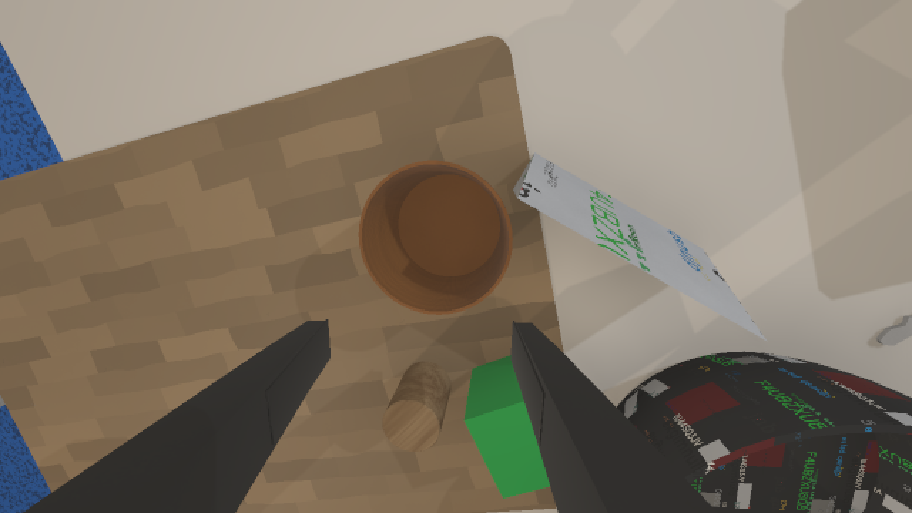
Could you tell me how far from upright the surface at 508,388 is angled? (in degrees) 0
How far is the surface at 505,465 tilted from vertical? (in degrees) 90
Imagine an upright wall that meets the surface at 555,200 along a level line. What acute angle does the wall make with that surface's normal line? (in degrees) 72
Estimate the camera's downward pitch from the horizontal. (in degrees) 75
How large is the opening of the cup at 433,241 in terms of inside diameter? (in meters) 0.06
